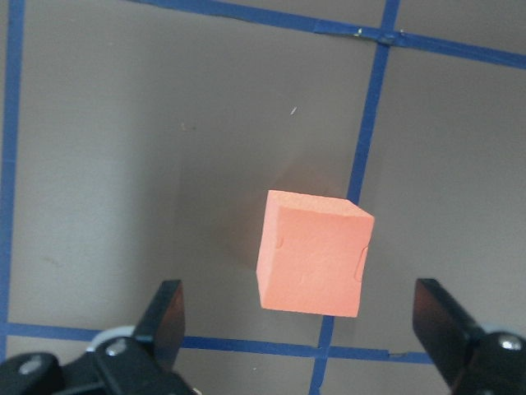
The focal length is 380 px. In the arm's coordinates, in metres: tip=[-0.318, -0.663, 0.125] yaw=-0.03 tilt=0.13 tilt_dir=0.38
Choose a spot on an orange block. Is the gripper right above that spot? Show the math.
Orange block: at (316, 236)
Spot straight below the gripper: (278, 245)
Offset right in the image ≈ 0.022 m
Offset up in the image ≈ 0.005 m
Image right, in the arm's axes = (cos(yaw), sin(yaw)) = (cos(-0.03), sin(-0.03)) = (1.000, -0.030)
Image up, in the arm's axes = (-sin(yaw), cos(yaw)) = (0.030, 1.000)
Move = offset right × image right + offset up × image up = 0.022 × (1.000, -0.030) + 0.005 × (0.030, 1.000) = (0.022, 0.004) m
New position = tip + move = (-0.318, -0.663) + (0.022, 0.004) = (-0.296, -0.659) m
Distance to move = √(0.022² + 0.004²) = 0.022 m
Lined up (within 0.02 m)? 0.022 ≥ 0.02, so no
